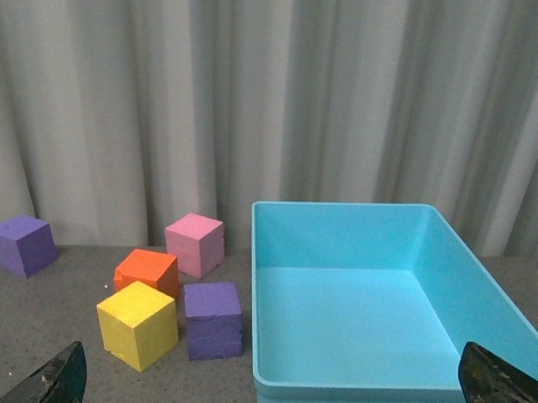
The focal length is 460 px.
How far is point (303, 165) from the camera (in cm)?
68.6
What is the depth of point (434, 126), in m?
0.660
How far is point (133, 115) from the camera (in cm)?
63.4
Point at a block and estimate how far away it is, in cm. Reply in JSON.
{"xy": [138, 318], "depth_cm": 45.4}
